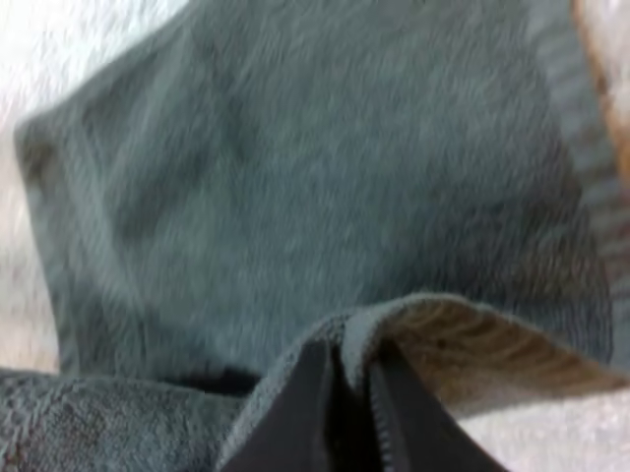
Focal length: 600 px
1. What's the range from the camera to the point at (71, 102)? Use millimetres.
About 325 mm
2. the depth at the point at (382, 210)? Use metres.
About 0.225 m
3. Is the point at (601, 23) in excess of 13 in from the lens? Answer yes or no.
No
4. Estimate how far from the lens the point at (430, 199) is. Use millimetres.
About 213 mm
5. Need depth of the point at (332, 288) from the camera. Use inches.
About 9.6 in
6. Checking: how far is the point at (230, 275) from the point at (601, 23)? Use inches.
About 6.9 in
